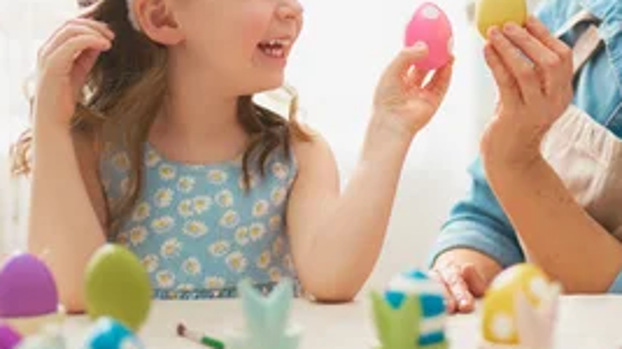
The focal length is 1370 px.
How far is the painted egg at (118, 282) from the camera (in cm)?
114.5
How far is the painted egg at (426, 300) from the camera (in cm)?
110.0
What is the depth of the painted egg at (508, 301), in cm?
110.0
